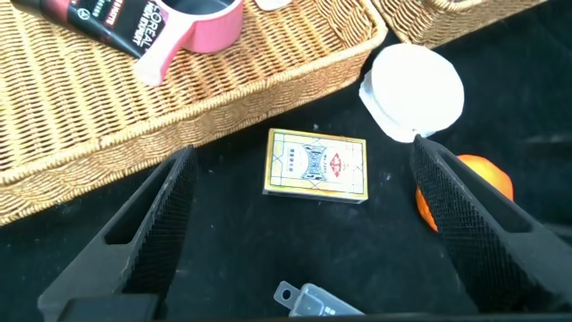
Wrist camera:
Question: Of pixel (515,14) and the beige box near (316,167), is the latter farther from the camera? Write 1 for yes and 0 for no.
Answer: 0

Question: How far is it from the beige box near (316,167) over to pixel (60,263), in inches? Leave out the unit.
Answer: 9.0

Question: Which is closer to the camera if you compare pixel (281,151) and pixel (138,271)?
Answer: pixel (138,271)

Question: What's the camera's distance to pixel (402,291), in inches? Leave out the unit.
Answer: 10.0

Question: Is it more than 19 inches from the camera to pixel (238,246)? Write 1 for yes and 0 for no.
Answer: 0

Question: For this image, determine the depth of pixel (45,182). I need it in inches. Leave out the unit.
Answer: 8.3

